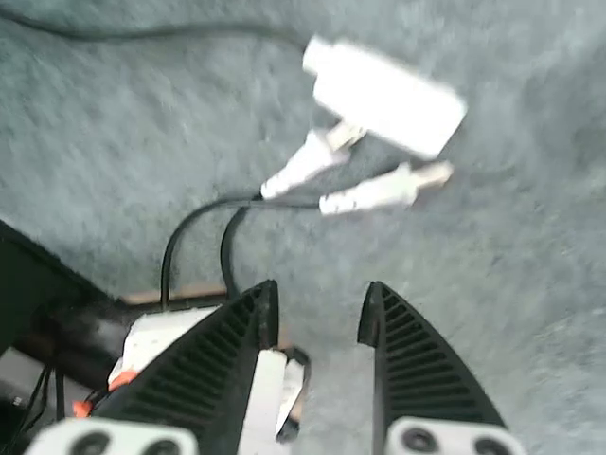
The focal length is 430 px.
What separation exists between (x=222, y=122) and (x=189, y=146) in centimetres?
1.8

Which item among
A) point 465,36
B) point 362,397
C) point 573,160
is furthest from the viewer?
point 362,397

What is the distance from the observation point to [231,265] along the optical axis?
0.21 meters

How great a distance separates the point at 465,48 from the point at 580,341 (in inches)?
6.55

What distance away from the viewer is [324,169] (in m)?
0.18

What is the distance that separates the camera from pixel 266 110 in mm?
171

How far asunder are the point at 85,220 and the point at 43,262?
3.6cm

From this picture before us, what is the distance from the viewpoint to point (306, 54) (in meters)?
0.15

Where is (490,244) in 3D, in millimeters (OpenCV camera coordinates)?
(82, 7, 197)

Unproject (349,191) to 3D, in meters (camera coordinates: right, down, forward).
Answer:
(0.016, -0.016, 0.187)

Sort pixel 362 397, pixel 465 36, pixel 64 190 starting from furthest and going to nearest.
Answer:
pixel 362 397
pixel 64 190
pixel 465 36

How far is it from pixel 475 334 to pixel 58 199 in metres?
0.22

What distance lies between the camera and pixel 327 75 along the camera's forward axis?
14.1 cm

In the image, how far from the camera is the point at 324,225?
0.647 ft

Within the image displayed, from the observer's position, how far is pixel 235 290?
0.22 m

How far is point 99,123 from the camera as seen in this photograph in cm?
17.8

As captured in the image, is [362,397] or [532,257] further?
[362,397]

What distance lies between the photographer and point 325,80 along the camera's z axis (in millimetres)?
142

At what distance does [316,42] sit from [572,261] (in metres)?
0.15

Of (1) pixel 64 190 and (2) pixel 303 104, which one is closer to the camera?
(2) pixel 303 104

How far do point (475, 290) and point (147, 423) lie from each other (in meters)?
0.17

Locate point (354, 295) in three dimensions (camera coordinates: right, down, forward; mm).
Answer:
(22, 34, 218)

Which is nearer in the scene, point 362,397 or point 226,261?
point 226,261
